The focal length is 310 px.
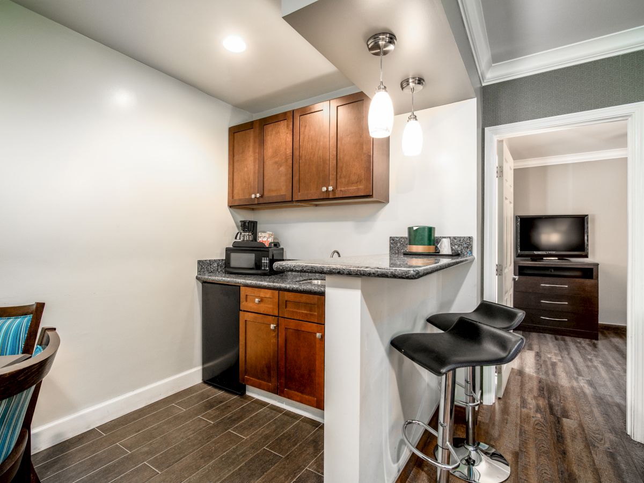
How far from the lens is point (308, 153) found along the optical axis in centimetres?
256

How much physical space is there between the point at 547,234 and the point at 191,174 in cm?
487

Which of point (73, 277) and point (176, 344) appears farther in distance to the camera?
point (176, 344)

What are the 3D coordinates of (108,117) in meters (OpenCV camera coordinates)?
(-1.45, -0.84, 2.11)

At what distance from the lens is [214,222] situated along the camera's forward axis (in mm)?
2871

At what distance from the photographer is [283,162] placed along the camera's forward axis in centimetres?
270

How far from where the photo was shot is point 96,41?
205 centimetres

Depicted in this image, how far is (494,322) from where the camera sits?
1.69 metres

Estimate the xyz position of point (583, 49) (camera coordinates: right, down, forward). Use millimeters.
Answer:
(1701, -1251, 2016)

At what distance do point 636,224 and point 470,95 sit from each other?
1304 mm

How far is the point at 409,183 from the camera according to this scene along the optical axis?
245 centimetres

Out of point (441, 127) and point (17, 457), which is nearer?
point (17, 457)

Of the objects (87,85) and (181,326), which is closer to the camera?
(87,85)

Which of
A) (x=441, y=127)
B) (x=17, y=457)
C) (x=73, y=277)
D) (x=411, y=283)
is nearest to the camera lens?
(x=17, y=457)

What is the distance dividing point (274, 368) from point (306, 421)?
40 cm

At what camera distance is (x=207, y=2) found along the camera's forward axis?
170cm

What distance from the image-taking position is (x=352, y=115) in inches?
93.0

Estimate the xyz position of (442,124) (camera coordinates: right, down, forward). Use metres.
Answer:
(0.89, -0.87, 2.30)

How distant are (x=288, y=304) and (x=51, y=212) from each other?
1.54m

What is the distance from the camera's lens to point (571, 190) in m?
4.60

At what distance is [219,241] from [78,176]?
46.8 inches

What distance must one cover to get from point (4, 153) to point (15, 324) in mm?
958

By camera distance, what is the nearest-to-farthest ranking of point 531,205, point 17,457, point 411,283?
1. point 17,457
2. point 411,283
3. point 531,205
